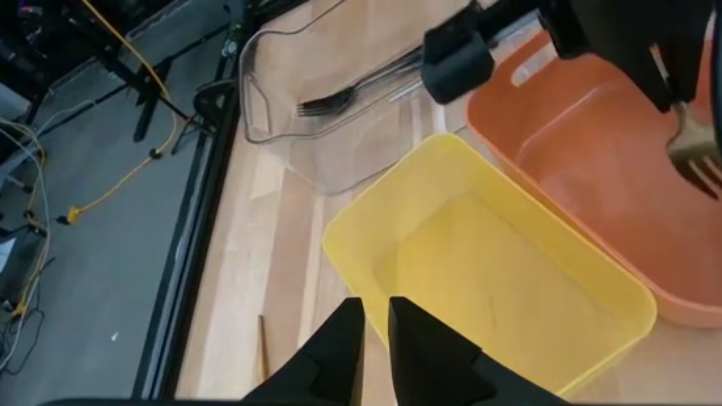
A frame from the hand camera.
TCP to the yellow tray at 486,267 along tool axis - 196 millimetres
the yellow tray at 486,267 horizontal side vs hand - right
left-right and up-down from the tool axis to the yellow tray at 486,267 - right 104 millimetres; down 72 millimetres
